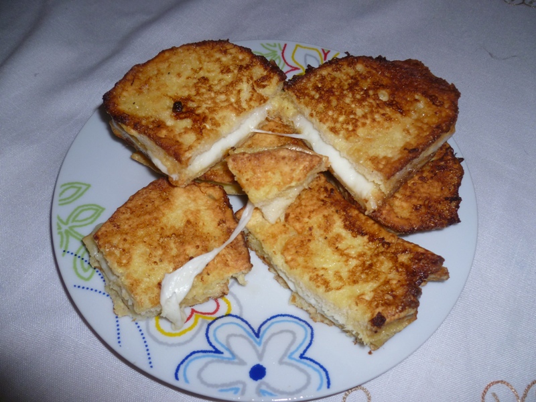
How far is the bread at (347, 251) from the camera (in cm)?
23.4
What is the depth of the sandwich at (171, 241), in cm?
23.6
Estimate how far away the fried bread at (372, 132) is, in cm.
24.9
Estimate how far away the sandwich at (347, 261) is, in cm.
23.4
